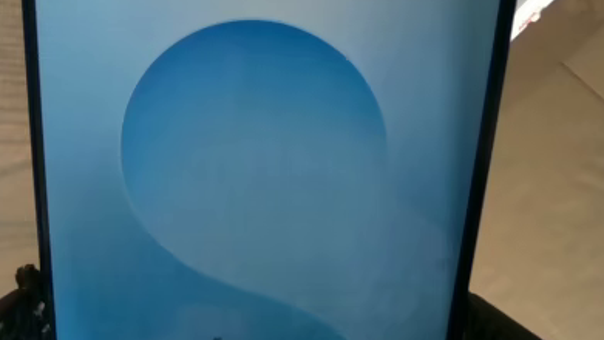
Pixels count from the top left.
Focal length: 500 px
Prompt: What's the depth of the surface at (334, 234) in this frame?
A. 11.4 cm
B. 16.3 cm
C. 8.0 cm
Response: C. 8.0 cm

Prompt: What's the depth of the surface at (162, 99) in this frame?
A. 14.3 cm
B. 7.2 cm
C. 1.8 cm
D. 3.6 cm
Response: B. 7.2 cm

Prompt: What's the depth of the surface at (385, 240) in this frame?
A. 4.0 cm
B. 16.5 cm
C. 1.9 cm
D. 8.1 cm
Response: D. 8.1 cm

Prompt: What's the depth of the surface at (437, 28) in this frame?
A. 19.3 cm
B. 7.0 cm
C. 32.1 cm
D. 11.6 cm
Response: B. 7.0 cm

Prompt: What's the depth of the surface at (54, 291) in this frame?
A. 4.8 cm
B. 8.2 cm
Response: B. 8.2 cm

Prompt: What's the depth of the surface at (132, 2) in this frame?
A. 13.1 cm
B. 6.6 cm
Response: B. 6.6 cm

